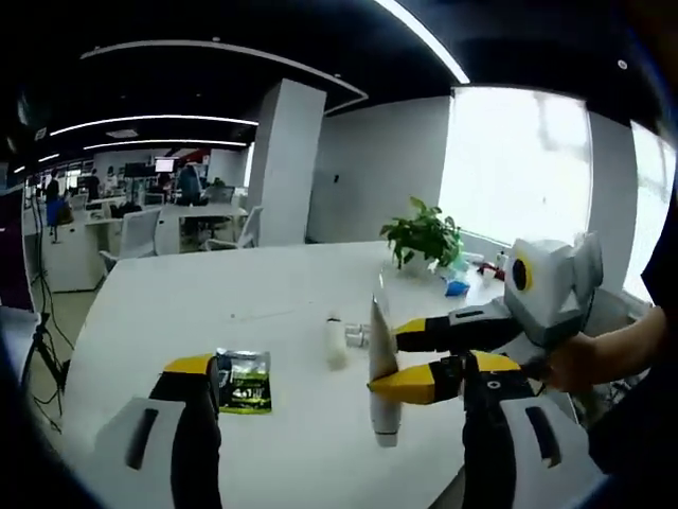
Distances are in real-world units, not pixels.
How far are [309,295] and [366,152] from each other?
9.767 feet

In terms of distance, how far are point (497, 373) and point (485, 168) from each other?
260.7cm

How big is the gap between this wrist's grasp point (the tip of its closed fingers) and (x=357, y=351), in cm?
39.8

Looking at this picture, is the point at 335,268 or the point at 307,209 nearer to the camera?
the point at 335,268

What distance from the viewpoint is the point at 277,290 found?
2.357 ft

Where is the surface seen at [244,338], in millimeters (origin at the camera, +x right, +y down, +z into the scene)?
(-229, 194, 457)

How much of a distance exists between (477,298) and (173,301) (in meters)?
1.148

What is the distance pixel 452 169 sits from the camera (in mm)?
2266

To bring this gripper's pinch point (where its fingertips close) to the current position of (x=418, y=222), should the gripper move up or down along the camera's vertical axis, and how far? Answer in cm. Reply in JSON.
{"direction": "up", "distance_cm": 20.2}

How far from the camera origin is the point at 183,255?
2.820 ft

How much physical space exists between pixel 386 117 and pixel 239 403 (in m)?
3.473

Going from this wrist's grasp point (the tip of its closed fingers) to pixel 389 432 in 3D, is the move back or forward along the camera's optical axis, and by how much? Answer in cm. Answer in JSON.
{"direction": "forward", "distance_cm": 3.4}

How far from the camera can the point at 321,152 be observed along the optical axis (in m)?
3.868

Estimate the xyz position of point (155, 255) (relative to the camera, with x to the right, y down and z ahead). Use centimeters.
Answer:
(-159.9, 0.3, 140.6)

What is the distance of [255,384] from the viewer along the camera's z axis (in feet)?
1.101

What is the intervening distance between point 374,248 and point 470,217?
1.459 meters

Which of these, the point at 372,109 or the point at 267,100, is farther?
the point at 372,109

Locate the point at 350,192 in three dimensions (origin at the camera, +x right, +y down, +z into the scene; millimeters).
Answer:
(103, -973, 3427)

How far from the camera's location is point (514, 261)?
0.134m

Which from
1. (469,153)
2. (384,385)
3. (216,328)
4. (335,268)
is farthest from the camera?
(469,153)

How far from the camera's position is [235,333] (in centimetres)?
46.5

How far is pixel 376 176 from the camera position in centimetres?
303.8

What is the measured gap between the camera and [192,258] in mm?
845

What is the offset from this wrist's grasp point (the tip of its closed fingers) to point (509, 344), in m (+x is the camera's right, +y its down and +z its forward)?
(0.123, 0.014, -0.004)

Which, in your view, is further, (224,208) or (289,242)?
(289,242)

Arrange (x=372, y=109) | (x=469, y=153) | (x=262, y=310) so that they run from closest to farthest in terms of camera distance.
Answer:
(x=262, y=310) < (x=469, y=153) < (x=372, y=109)

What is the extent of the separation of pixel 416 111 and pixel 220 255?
113.22 inches
